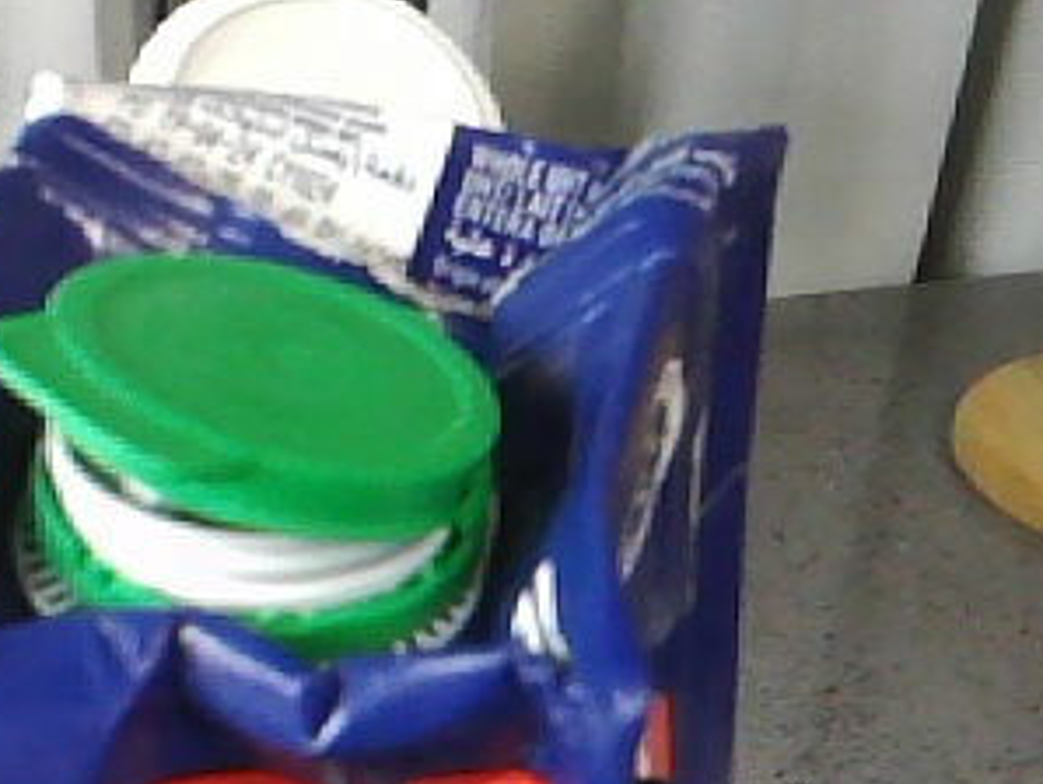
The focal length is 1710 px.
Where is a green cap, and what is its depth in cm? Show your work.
Position in the image: (239, 379)
Opposite edges: (8, 318), (484, 461)
Span in the image = √((484 - 8)² + (461 - 318)²) = 497 px
Actual span ≈ 2.8 cm
Distance = focal length × actual span / span in the image = 1710 × 2.8 / 497 = 9.6 cm
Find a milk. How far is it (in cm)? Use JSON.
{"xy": [285, 754], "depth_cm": 8.7}
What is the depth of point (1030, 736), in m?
0.415
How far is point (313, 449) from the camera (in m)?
0.091
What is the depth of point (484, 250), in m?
0.122
